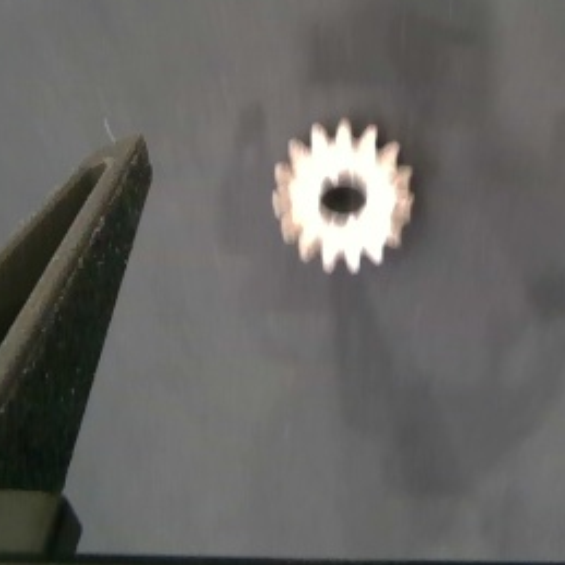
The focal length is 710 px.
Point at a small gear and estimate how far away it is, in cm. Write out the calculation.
Location: (341, 199)
Endpoints: (273, 195), (411, 195)
Size in pixels = 411 - 273 = 138 px
Physical size ~ 4.3 cm
Distance from the camera = focal length * physical size / size in pixels = 710 * 4.3 / 138 = 22.1 cm
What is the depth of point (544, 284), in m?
0.256
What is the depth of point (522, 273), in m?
0.255
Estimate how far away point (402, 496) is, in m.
0.273
